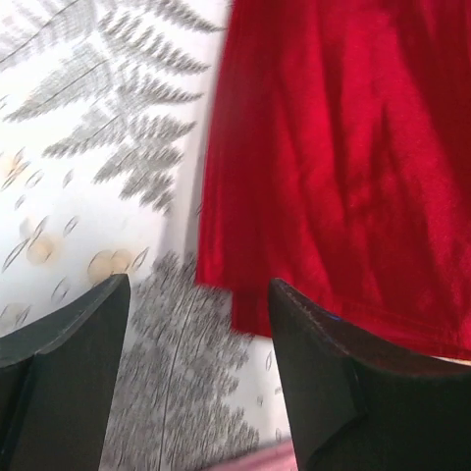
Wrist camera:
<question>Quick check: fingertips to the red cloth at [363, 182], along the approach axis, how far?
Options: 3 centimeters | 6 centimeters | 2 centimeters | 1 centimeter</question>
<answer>6 centimeters</answer>
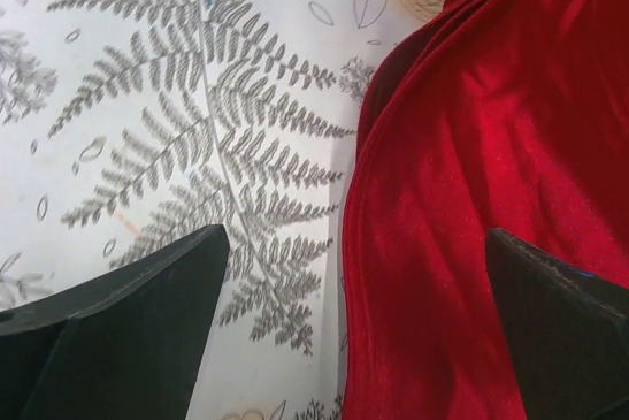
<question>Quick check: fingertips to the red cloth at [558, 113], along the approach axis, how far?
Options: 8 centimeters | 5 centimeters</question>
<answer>8 centimeters</answer>
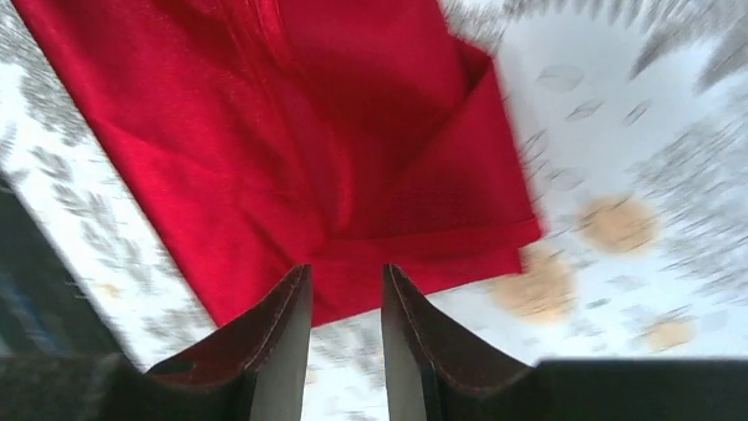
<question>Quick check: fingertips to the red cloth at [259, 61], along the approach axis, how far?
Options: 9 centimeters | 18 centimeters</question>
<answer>9 centimeters</answer>
